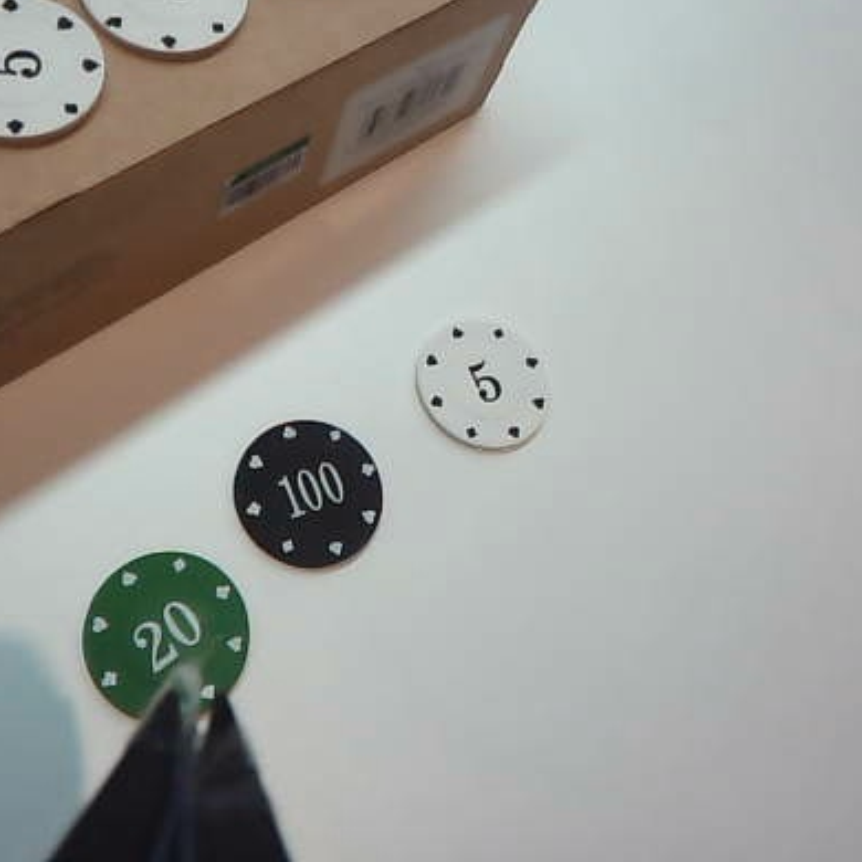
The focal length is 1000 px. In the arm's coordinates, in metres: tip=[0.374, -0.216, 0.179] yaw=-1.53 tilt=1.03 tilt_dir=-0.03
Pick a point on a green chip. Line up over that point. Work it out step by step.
Green chip: at (169, 608)
Spot straight below the gripper: (161, 835)
Offset right in the picture ≈ -0.003 m
Offset up in the picture ≈ 0.047 m
Picture right, in the arm's axes = (cos(yaw), sin(yaw)) = (cos(-1.53), sin(-1.53)) = (0.041, -0.999)
Picture up, in the arm's axes = (-sin(yaw), cos(yaw)) = (0.999, 0.041)
Move = offset right × picture right + offset up × picture up = -0.003 × (0.041, -0.999) + 0.047 × (0.999, 0.041) = (0.047, 0.005) m
New position = tip + move = (0.374, -0.216) + (0.047, 0.005) = (0.421, -0.211) m
Distance to move = √(0.047² + 0.005²) = 0.047 m
Already lined up (within 0.02 m)? 0.047 ≥ 0.02, so no
